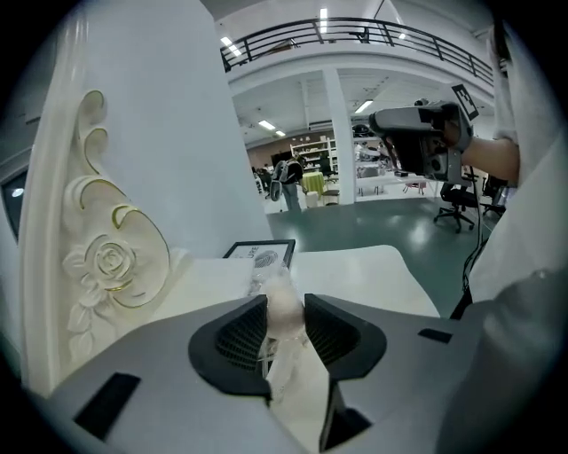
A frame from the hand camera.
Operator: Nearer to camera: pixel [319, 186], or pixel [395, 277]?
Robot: Pretty sure it's pixel [395, 277].
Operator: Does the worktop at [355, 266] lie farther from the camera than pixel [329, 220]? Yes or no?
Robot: No.
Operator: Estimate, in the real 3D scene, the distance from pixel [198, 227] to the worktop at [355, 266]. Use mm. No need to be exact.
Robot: My estimate is 374mm.
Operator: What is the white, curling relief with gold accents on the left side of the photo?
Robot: It is an ornamental carving featuring a rose and scrollwork.
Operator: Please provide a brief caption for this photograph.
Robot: Gripper at work in a spacious indoor workshop
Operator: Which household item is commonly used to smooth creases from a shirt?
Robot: A clothes iron
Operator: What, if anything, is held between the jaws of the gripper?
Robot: The gripper is holding a pale object that appears to be in clear plastic.
